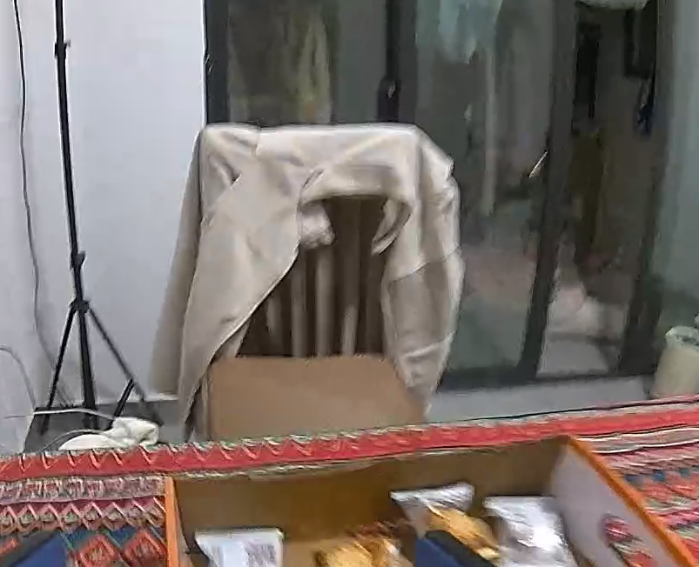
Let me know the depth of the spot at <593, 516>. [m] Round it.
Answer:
About 0.5 metres.
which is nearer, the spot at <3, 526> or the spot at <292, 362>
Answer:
The spot at <3, 526>.
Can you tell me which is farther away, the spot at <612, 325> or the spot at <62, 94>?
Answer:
The spot at <612, 325>.
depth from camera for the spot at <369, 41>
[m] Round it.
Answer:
About 2.0 metres.
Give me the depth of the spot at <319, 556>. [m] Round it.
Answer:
About 0.4 metres.
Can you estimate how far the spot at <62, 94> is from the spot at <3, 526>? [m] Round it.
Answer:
About 1.3 metres.
